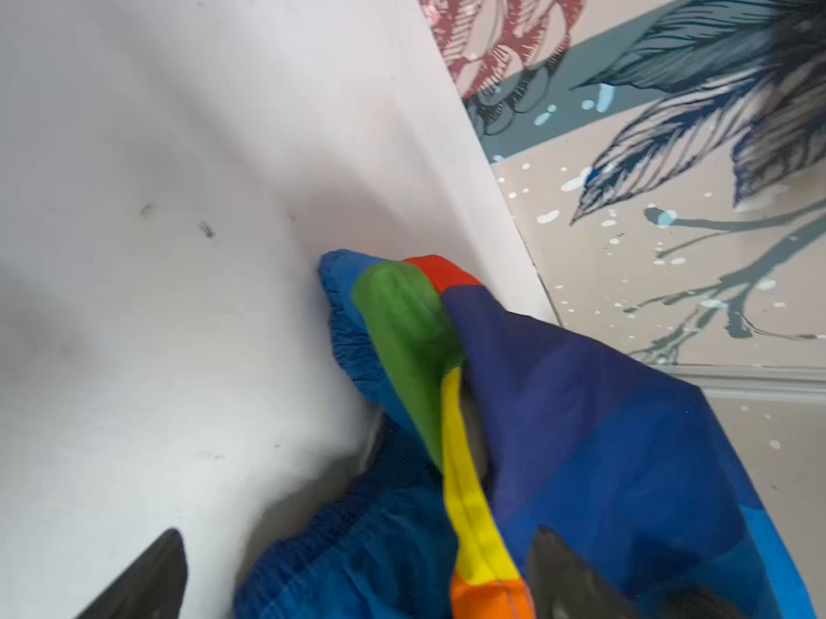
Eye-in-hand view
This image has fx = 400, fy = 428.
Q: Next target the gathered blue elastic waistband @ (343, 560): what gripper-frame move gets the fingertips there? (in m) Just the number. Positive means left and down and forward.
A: [0.004, 0.073, 0.045]
